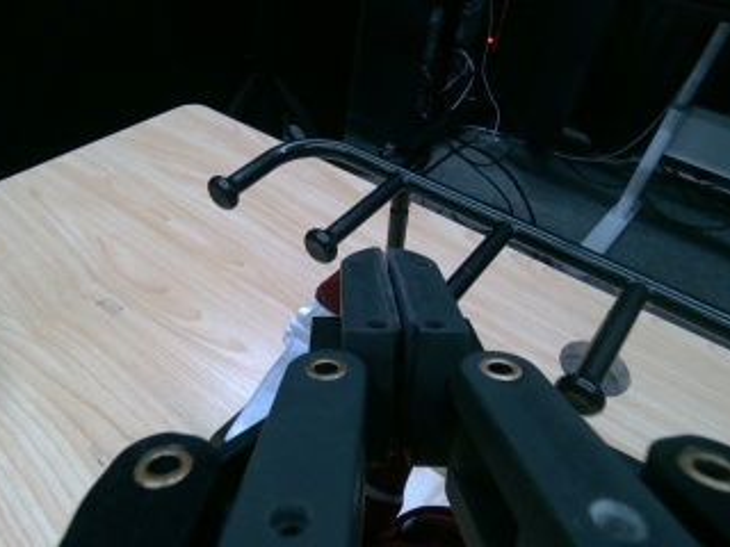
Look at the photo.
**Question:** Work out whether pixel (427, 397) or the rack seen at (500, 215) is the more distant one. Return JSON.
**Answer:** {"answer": "rack seen at (500, 215)"}

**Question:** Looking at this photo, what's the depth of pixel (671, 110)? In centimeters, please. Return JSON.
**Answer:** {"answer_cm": 132.3}

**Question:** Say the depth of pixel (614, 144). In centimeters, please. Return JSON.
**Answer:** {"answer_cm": 176.3}

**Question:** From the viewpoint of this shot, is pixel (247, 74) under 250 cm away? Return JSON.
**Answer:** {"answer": true}

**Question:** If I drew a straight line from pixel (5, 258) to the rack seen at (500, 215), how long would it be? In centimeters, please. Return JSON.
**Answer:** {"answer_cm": 42.4}

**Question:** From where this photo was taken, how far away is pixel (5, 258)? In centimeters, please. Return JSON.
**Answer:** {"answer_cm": 40.8}

